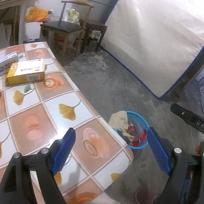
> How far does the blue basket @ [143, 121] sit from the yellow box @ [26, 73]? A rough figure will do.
68cm
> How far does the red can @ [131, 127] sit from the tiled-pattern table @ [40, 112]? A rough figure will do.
55cm
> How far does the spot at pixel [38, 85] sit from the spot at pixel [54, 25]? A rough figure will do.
100cm
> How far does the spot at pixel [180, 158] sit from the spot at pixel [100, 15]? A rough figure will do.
207cm
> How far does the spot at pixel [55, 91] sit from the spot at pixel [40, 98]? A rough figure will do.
5cm
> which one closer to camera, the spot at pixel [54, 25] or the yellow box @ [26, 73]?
the yellow box @ [26, 73]
